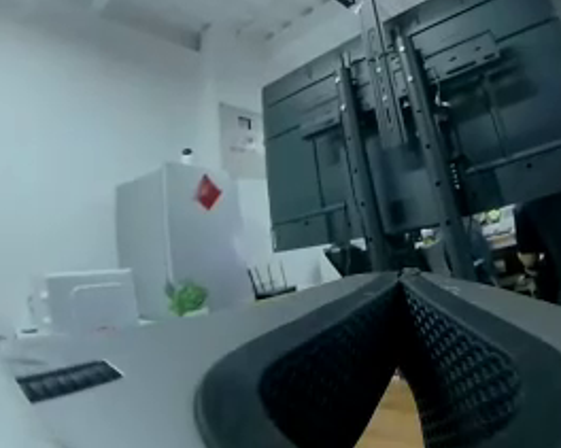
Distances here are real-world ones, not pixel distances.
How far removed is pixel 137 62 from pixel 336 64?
2059 mm

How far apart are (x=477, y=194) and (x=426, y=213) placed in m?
0.153

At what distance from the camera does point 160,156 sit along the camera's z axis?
8.242 feet

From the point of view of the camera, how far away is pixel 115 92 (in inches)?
92.07

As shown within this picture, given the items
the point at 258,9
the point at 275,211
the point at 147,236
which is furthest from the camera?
the point at 258,9

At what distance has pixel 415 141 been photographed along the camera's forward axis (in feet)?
2.739

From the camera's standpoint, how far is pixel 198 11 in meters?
2.543

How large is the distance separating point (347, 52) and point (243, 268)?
1.503 m

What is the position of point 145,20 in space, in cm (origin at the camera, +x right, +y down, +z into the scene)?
(-129.6, -161.7, 250.7)

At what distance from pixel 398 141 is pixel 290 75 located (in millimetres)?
693

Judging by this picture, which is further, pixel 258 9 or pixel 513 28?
pixel 258 9

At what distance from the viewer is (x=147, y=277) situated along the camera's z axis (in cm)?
196.1

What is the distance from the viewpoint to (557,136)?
0.567 m

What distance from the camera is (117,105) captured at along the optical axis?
2348mm

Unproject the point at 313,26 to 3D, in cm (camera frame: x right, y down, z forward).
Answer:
(20.1, -177.0, 258.5)

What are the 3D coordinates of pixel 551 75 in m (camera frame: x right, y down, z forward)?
(0.677, -0.344, 0.552)

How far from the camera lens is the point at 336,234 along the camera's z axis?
3.580ft

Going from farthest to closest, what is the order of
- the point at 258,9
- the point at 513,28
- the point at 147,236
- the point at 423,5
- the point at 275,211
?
the point at 258,9, the point at 147,236, the point at 275,211, the point at 423,5, the point at 513,28

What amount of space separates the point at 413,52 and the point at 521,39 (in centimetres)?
32.3

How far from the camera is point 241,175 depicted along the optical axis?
2.706 meters

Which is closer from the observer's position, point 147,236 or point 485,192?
point 485,192

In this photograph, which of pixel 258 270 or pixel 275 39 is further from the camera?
pixel 275 39

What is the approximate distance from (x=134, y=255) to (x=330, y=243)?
139.9 centimetres
